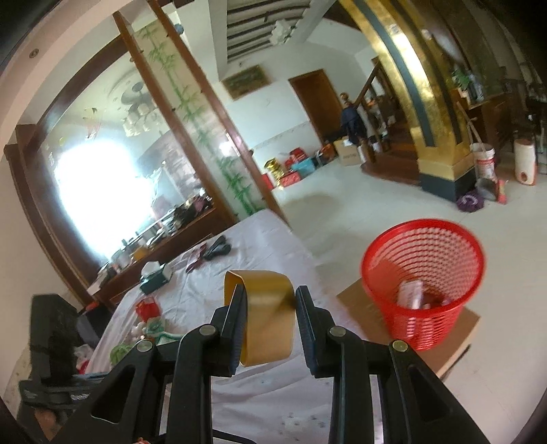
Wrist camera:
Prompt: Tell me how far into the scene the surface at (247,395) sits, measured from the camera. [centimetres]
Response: around 23.6 cm

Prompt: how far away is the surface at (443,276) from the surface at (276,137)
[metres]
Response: around 4.561 m

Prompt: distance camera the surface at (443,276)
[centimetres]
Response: around 30.6 cm

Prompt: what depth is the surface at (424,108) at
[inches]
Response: around 42.8 in

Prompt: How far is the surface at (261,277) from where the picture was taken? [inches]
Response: around 4.7 in

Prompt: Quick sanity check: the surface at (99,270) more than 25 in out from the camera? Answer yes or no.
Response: yes

